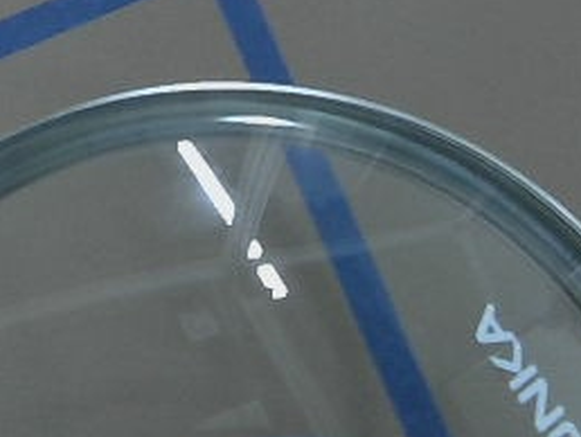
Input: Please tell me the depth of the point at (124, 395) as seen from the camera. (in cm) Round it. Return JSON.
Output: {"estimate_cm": 27}
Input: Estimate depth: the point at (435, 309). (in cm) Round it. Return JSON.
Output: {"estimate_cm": 27}
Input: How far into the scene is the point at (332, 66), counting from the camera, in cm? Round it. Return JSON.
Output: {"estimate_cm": 28}
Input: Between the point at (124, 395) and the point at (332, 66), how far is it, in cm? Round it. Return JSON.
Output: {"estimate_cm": 10}
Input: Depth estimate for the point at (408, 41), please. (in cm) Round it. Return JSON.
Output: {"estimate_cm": 28}
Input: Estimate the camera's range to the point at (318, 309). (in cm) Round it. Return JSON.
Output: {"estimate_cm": 27}
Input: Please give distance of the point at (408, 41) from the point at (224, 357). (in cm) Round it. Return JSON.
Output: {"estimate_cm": 10}
